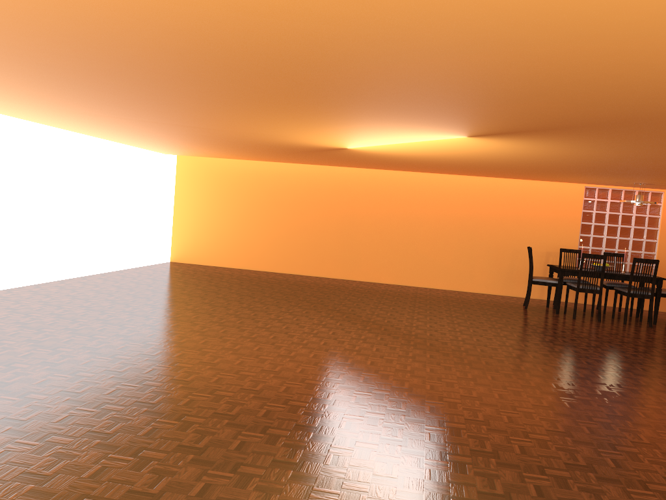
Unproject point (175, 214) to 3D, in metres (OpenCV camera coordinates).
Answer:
(-2.59, -0.58, 9.46)

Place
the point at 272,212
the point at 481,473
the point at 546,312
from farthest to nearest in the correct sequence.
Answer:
the point at 272,212
the point at 546,312
the point at 481,473

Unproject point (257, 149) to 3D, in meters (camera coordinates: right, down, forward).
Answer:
(-0.90, -1.20, 6.92)

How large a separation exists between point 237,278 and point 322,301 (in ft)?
6.24

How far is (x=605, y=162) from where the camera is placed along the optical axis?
537 cm

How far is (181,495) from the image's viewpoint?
2.07 metres

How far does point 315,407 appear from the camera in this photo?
3103mm

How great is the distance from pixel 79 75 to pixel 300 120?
5.19ft

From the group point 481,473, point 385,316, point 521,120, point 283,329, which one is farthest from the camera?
point 385,316

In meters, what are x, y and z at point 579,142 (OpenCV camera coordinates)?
(1.84, -0.80, 4.32)

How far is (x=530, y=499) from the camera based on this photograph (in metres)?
2.25

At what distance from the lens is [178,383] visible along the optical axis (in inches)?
131

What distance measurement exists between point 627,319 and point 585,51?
6.05 metres

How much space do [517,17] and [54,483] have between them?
2.25 metres

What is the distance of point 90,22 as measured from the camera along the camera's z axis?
227 cm

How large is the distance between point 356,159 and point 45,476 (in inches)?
221

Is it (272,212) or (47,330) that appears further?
(272,212)

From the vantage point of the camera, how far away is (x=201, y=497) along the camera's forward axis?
207 centimetres

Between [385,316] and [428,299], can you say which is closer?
[385,316]

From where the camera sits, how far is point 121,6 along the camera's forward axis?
80.5 inches

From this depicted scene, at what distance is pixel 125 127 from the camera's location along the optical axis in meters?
5.75

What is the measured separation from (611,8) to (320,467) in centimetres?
195

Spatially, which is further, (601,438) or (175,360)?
(175,360)
